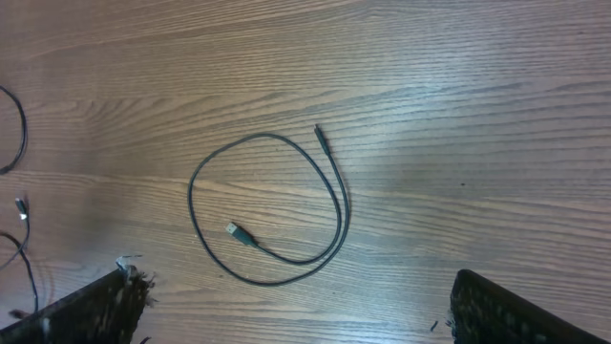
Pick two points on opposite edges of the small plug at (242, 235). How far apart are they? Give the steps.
True size ≈ 4.9 cm
Endpoints: (228, 225), (256, 245)
Size in the image = √((256 − 228)² + (245 − 225)²) = 34 px
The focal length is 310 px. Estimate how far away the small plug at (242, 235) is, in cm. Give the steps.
Depth = focal length × true size / size in the image = 310 × 4.9 / 34 = 44.7 cm
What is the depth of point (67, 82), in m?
0.516
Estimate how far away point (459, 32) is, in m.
0.325
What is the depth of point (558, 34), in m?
0.298
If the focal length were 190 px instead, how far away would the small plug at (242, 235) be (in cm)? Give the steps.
Depth = focal length × true size / size in the image = 190 × 4.9 / 34 = 27.4 cm
